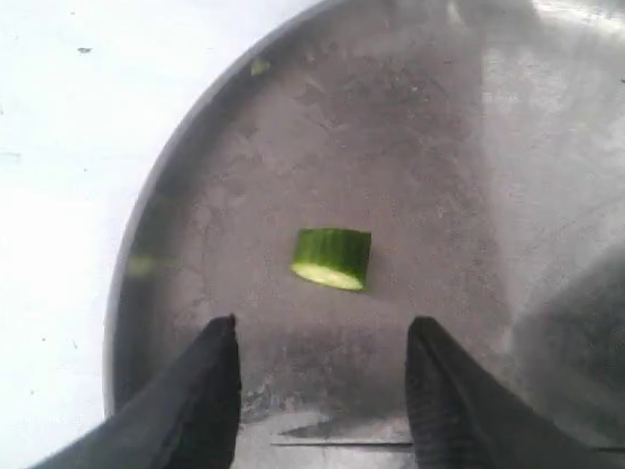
### Compute the norm of the vector from point [429, 127] to point [184, 362]. In mm, please. No need to be exact. Write numbers in words.
one hundred nineteen millimetres

### Depth of point [139, 111] from the viewer in mm? No need to be exact. Write numbers in words.
two hundred one millimetres

### Point [184, 362] or point [323, 322]: which one is nearer the camera?
point [184, 362]

### Now find how far point [591, 266] is from point [139, 111]. In mm, please. No need to be exact. Write numbers in words.
one hundred sixty-one millimetres

### Please tell me the depth of point [393, 37] as seen from the camera. In mm, please. No need to be exact. Write numbers in words.
one hundred eighty-three millimetres

### How far away from the viewer does point [429, 127] sit in mm? No need to be exact. Write numbers in words.
one hundred eighty-one millimetres

### Are the camera and point [591, 266] more than 230 millimetres apart?
no

### Estimate, in the real 3D scene, the distance from point [470, 39] to point [323, 322]. In mm, please. No need to be exact. Write numbers in words.
one hundred four millimetres

